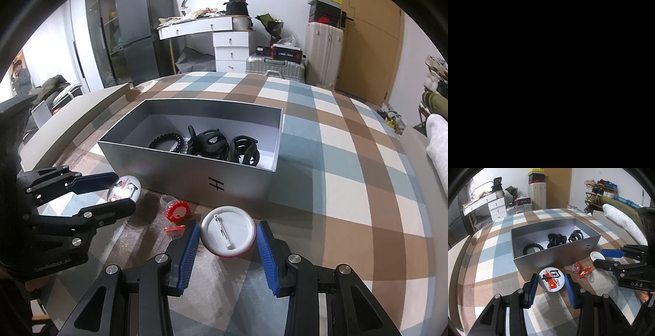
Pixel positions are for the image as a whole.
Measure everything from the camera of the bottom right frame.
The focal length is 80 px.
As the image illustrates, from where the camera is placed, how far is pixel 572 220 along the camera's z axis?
8.13 inches

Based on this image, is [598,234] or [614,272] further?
[598,234]

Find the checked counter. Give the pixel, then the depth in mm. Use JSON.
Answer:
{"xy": [490, 258], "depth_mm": 174}

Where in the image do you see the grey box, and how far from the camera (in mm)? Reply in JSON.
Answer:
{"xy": [551, 257], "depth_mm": 126}

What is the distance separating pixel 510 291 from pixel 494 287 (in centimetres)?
4.0

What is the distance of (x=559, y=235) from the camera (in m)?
0.189

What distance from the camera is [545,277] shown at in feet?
0.388

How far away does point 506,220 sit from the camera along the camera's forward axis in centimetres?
35.4

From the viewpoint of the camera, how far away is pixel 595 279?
0.145m

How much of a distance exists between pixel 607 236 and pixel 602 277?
0.222m

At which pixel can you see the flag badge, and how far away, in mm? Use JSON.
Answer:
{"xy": [551, 279], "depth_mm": 118}

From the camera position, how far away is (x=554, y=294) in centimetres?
12.8

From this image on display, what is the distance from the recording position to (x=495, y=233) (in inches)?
10.48

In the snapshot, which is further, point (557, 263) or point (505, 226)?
point (505, 226)

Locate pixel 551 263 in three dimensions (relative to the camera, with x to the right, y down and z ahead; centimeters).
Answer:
(0.0, 1.1, 13.5)

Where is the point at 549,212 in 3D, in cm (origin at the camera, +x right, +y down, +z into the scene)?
(-1.5, -26.7, 42.8)

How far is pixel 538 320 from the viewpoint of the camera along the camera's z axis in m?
0.094

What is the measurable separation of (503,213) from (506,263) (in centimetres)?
156.0

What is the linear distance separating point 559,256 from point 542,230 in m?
0.094

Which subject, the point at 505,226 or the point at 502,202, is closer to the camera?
the point at 505,226
